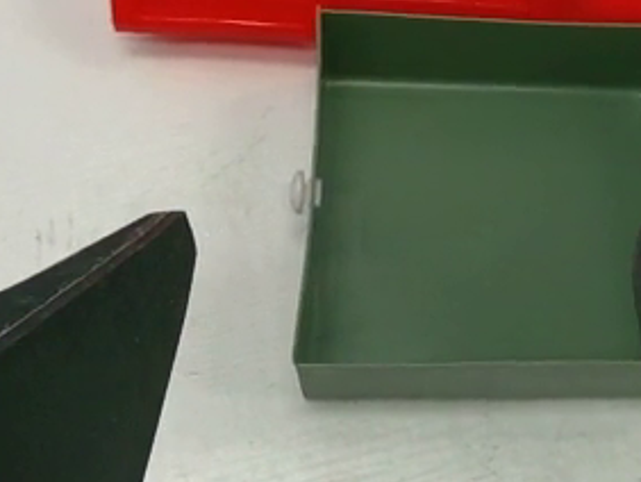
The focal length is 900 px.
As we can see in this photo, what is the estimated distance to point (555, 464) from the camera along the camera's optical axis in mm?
411

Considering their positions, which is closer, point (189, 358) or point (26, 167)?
point (189, 358)

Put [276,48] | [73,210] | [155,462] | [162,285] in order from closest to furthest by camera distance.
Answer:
[162,285]
[155,462]
[73,210]
[276,48]

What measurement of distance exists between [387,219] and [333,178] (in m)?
0.037

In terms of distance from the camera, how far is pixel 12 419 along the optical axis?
0.099 m

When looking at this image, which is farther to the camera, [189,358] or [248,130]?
[248,130]

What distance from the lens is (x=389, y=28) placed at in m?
0.457

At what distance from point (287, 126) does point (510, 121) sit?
4.83 inches

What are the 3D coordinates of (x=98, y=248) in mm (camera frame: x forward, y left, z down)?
(130, 30, 1)

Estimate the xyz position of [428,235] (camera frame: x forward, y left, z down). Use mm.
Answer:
(460, -56, -3)

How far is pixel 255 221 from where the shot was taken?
1.534 ft

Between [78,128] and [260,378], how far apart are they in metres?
0.171

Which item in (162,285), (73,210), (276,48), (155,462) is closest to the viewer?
(162,285)

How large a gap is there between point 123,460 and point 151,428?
0.011 metres

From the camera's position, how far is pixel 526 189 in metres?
0.469

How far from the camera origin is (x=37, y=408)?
0.104 m

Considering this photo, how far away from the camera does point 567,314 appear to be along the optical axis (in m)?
0.439

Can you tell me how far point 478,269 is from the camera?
45.2cm

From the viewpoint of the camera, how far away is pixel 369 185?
0.473m

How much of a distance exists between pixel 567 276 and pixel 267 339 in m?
0.152

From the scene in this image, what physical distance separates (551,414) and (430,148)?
152 mm

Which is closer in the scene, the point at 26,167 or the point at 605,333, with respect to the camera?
the point at 605,333

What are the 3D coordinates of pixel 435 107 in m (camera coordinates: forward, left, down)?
(0.491, -0.064, -0.074)
